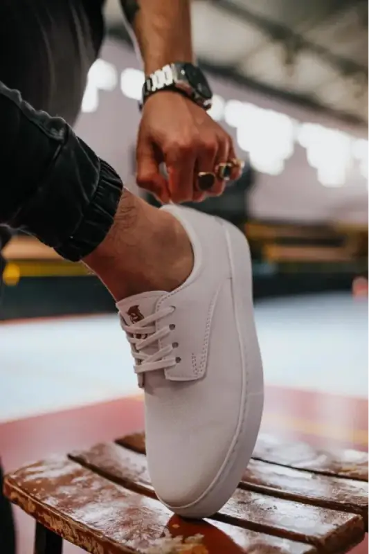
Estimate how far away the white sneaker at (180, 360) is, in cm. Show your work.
Edges: (174, 205), (207, 517)
Real span parallel to the image plane ≈ 32.1 cm
Apparent span = √((207 − 174)² + (517 − 205)²) = 314 px
Focal length ≈ 590 px
Distance = focal length × real span ÷ apparent span = 590 × 32.1 ÷ 314 = 60.3 cm
